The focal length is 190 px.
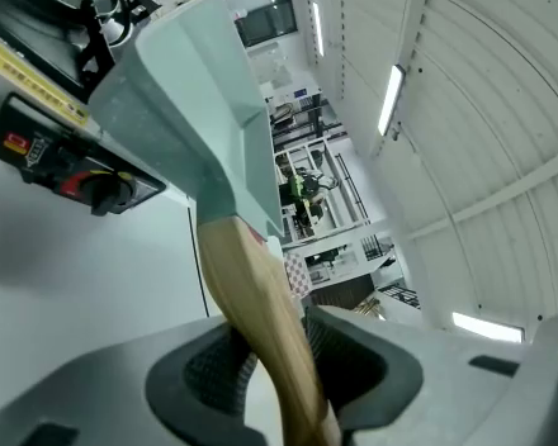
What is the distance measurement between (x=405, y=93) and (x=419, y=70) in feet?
1.54

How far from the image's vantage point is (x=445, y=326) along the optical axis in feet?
8.58

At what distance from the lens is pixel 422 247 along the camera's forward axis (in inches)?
117.28

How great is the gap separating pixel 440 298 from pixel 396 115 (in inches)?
127.45

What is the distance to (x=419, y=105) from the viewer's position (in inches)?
76.13

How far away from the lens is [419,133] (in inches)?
86.36

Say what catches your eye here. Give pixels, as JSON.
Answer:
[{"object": "handle", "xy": [264, 317]}, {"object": "pan", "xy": [188, 76]}]

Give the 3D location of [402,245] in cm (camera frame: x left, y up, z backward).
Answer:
(-243.8, -44.7, -337.5)

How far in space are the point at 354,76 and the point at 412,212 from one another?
295.7 centimetres

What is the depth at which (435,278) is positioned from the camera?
2755mm

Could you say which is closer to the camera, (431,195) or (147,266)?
(147,266)

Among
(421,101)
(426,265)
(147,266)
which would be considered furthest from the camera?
(426,265)

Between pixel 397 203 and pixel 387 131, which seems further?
pixel 397 203

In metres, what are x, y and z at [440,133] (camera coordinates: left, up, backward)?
(-1.978, 1.091, -1.787)

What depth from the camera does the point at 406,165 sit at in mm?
2788

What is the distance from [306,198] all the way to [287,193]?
30.5 centimetres

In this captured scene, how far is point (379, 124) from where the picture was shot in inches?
98.80

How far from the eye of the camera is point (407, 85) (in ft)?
6.36
